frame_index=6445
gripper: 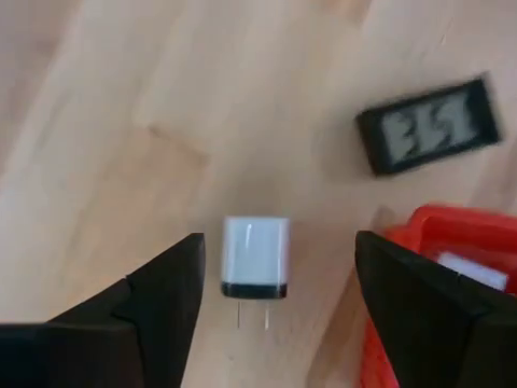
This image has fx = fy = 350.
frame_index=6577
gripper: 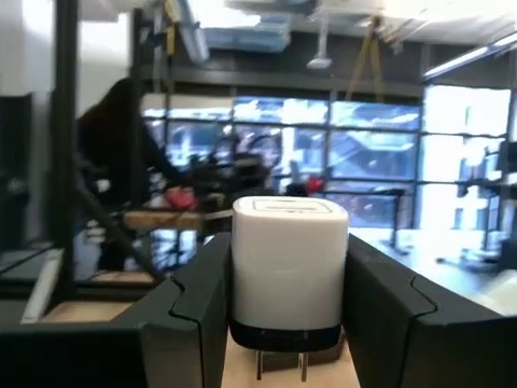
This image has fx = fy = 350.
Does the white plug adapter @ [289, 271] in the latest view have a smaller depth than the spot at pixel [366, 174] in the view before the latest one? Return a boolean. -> True
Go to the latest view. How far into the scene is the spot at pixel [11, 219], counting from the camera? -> 332.2 centimetres.
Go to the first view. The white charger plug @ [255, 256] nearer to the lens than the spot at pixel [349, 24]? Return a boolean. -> True
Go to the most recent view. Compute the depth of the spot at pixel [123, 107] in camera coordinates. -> 189.2 centimetres.
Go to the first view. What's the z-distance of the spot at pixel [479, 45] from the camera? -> 18.5 centimetres.
